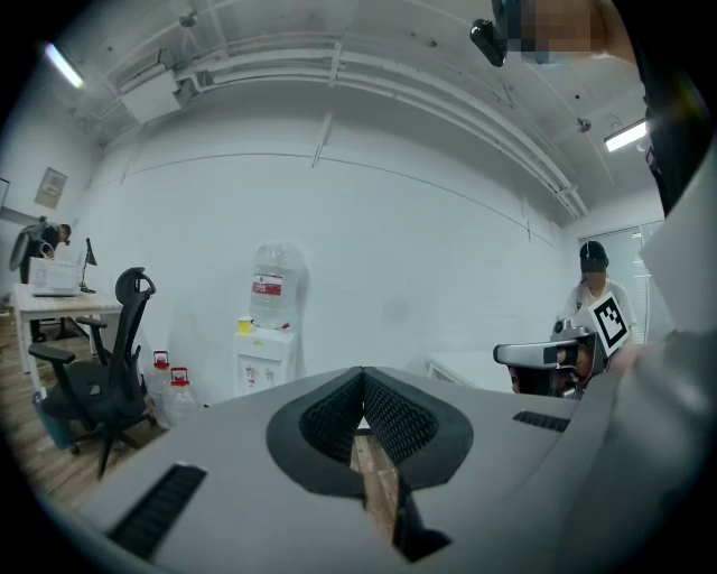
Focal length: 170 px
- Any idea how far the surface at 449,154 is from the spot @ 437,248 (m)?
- about 1.12 m
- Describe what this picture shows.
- A wide fisheye view over a grey gripper shows a white-walled office, with work furniture on the left and a person holding a device with a black-and-white marker on the right.
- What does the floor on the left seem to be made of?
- Wood or wood-look planks
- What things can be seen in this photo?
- A gripper, an office chair, a desk with a lamp, a water dispenser, large bottles, ceiling pipes and lights, a square marker and people.
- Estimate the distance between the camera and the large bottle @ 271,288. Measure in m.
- about 0.81 m
